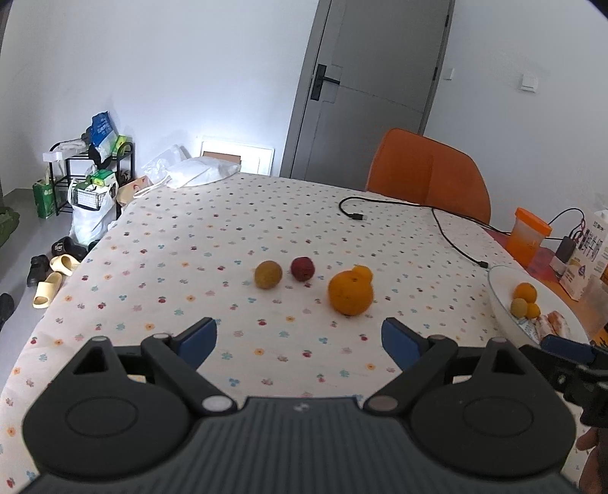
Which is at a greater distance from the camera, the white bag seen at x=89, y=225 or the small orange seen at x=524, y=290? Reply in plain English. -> In terms of distance to the camera, between the white bag seen at x=89, y=225 and the small orange seen at x=524, y=290 the larger belongs to the white bag.
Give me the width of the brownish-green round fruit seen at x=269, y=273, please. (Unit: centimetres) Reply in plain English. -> A gripper closing on the brownish-green round fruit seen at x=269, y=273 needs an opening of about 2.6 cm.
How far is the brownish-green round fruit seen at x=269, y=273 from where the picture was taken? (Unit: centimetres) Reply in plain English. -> The range from the camera to the brownish-green round fruit seen at x=269, y=273 is 25.9 cm.
